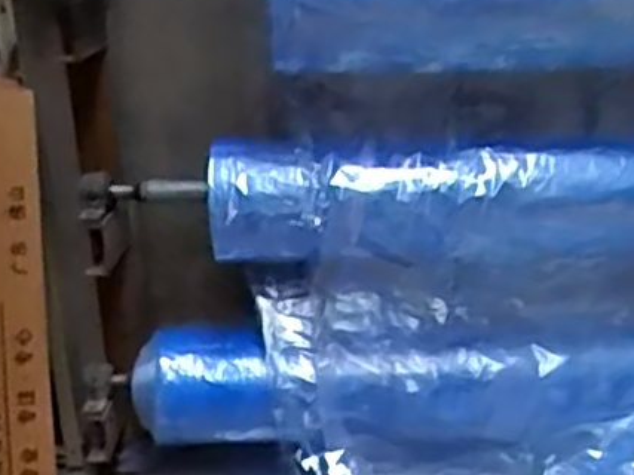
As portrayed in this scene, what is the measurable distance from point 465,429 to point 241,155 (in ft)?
2.279

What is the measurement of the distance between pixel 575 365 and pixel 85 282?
95.5 centimetres

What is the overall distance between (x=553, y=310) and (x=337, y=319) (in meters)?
0.426

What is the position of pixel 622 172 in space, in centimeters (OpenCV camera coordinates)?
(55.1, -11.6, 163.7)

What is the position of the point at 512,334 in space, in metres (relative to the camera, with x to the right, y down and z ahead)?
(0.384, 0.191, 1.797)

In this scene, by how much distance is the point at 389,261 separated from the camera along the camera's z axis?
169.9cm

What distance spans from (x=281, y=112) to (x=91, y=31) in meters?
0.351

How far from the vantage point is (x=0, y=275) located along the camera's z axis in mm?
1652

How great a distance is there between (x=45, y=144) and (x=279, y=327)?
55.4cm

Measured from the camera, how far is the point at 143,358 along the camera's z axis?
182.7cm

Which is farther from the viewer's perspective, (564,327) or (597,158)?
(564,327)

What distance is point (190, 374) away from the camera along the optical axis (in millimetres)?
1757

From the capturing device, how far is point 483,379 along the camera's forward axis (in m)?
1.827

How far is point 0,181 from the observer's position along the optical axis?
1640 mm

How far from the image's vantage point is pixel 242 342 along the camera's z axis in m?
1.816

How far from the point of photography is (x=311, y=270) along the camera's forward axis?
1734 millimetres

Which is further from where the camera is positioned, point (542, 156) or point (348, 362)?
point (348, 362)

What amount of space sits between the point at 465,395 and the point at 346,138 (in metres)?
0.585

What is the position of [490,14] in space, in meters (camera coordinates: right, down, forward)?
(0.291, -0.374, 1.533)

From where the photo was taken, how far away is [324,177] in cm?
161.5
